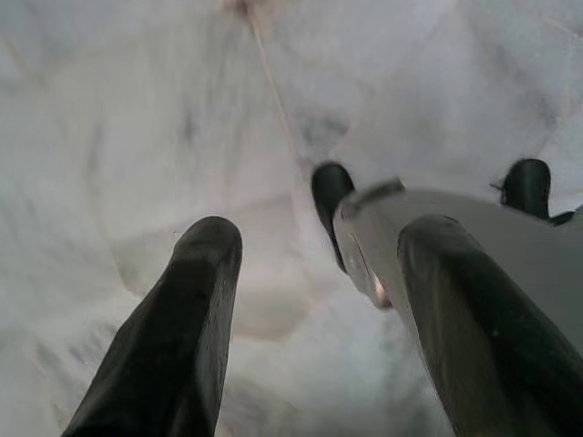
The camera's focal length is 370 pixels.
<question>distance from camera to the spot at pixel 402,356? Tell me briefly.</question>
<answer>The estimated depth of the spot at pixel 402,356 from the camera is 66.1 centimetres.</answer>
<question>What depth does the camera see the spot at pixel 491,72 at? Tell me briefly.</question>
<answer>Seen from the camera, the spot at pixel 491,72 lies at a depth of 57.4 centimetres.</answer>
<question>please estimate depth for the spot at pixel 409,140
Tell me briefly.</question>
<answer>From the viewpoint of this photo, the spot at pixel 409,140 is 59.6 centimetres away.</answer>
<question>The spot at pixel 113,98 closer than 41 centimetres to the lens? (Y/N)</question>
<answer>N</answer>
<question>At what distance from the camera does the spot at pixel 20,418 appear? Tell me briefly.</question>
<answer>The camera is separated from the spot at pixel 20,418 by 75.0 centimetres.</answer>
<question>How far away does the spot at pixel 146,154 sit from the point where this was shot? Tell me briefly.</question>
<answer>From the viewpoint of this photo, the spot at pixel 146,154 is 60.9 centimetres away.</answer>
